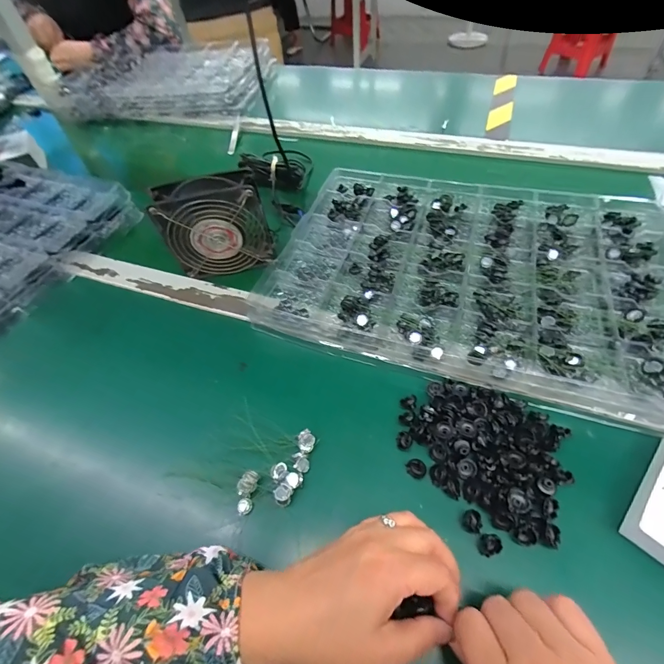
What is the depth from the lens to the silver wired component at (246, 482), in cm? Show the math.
Edges: (255, 471), (240, 496)
Physical size across the line of sight ~ 2.5 cm
Size in the image = sqrt((255 - 240)**2 + (496 - 471)**2) = 29 px
Focal length ~ 360 px
Distance from the camera = focal length * physical size / size in the image = 360 * 2.5 / 29 = 31.0 cm
